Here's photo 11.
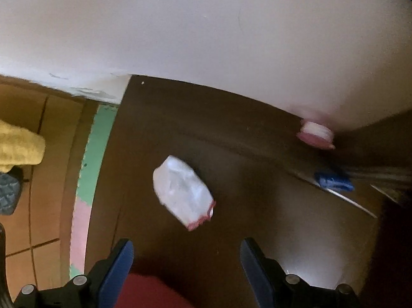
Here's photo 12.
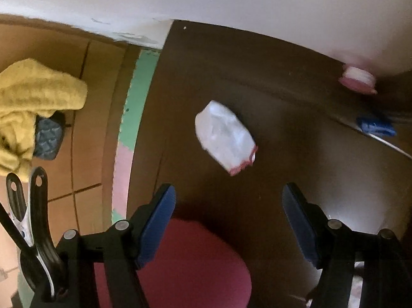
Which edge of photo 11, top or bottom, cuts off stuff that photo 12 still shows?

bottom

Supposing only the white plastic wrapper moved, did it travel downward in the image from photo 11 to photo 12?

no

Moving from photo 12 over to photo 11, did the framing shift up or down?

up

